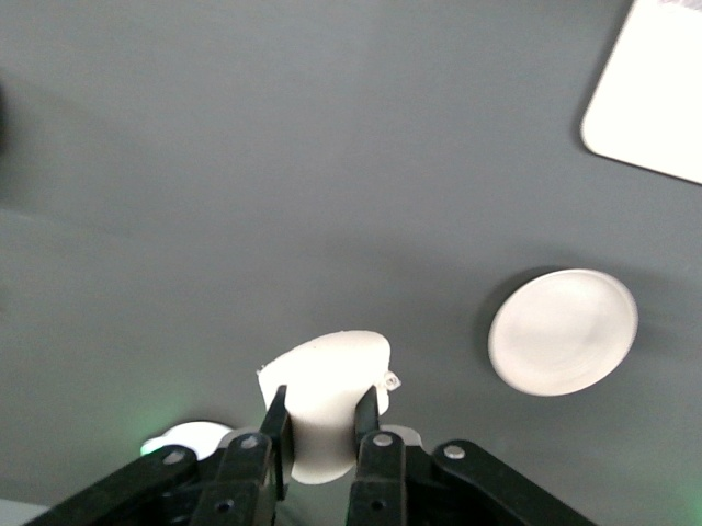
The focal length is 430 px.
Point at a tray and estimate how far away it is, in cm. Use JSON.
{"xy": [648, 94], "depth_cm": 49.1}
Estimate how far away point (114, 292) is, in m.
0.587
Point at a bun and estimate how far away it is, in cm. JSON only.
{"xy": [325, 384], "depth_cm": 14.5}
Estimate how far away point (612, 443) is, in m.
0.686
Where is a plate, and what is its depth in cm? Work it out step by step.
Pixel: (564, 330)
Edges: (490, 361), (635, 303)
Span in pixels = √((635 - 490)² + (361 - 303)²) = 156 px
Physical span ≈ 20.8 cm
Distance from the camera = focal length · physical span / span in pixels = 430 · 20.8 / 156 = 57.3 cm
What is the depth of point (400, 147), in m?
0.517
